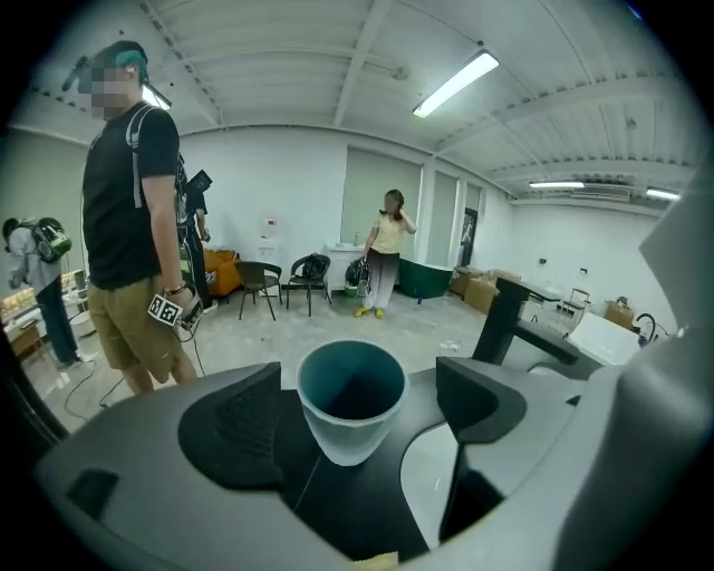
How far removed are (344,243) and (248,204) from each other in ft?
5.30

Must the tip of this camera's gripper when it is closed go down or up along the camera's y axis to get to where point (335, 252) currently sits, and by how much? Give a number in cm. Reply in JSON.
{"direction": "up", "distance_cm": 44.5}

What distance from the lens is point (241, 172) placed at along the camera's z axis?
1935 millimetres

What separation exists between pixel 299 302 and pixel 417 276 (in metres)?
1.81

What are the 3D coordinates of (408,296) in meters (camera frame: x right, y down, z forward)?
(0.857, 0.257, 2.849)

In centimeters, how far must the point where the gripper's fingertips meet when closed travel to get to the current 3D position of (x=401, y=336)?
169.8

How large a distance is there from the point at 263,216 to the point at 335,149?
1537mm

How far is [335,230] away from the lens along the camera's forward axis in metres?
2.65

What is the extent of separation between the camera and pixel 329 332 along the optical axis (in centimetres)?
163.6

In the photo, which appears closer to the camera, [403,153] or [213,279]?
[213,279]

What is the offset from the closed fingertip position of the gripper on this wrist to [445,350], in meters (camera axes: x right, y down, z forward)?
(0.813, 0.610, 1.328)

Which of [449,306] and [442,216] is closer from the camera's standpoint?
[449,306]

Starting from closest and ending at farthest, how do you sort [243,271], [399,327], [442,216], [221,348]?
[221,348], [243,271], [399,327], [442,216]

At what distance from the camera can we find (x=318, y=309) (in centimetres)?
210.2

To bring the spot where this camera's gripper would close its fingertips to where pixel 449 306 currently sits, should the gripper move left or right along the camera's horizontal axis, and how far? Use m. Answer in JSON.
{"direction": "right", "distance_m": 1.449}

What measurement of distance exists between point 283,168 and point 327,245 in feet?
4.49

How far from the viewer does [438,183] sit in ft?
9.85

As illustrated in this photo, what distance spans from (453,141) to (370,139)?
1385mm

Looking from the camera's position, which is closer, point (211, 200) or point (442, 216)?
point (211, 200)

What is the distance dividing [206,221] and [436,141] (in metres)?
4.07

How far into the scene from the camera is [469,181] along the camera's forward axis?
310.8 cm

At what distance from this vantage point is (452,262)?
354.8 cm

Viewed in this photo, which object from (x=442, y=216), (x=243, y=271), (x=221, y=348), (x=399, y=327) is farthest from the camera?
(x=442, y=216)

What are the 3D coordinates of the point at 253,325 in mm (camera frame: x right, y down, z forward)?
(-1118, 465, 1584)

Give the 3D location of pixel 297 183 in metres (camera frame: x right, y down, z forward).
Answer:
(-0.939, -1.483, 2.254)

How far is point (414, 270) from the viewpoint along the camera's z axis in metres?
2.55

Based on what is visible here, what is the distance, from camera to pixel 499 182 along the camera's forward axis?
9.957 feet
